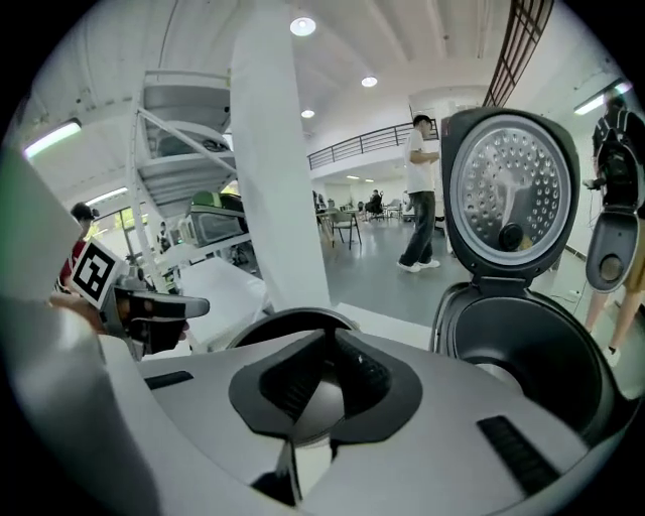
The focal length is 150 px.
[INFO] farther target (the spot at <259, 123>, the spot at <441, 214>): the spot at <441, 214>
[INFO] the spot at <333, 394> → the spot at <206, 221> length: 771 millimetres
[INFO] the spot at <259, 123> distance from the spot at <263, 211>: 342 millimetres
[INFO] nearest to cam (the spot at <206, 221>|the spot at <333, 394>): the spot at <333, 394>
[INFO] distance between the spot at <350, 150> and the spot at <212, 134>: 6097 millimetres
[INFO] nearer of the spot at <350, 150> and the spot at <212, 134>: the spot at <212, 134>
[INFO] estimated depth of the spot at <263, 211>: 529 millimetres
